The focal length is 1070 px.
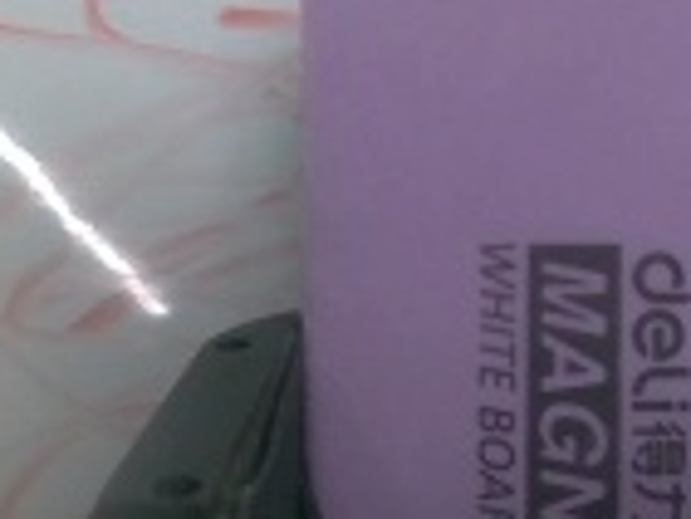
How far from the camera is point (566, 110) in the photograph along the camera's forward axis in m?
0.08

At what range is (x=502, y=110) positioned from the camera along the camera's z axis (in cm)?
8.5

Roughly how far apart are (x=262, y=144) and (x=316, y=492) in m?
0.05

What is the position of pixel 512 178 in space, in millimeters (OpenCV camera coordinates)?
(13, -6, 85)

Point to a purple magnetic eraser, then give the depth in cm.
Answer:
(575, 350), 8.4 cm

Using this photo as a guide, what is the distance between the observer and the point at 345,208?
8.7cm

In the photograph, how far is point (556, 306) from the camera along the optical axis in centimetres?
8.4

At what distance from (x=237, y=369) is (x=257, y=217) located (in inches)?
1.57

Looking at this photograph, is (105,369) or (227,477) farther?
(105,369)

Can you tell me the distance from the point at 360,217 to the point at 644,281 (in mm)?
23

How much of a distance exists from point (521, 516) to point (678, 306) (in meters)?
0.02

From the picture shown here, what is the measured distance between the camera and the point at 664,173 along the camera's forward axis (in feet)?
0.27

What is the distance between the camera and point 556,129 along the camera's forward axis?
0.277ft

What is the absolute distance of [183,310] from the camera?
0.409 ft

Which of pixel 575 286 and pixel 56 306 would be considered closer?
pixel 575 286

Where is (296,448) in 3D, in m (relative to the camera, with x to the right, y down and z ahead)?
(-0.004, 0.015, 0.086)

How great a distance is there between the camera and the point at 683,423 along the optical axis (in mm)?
82
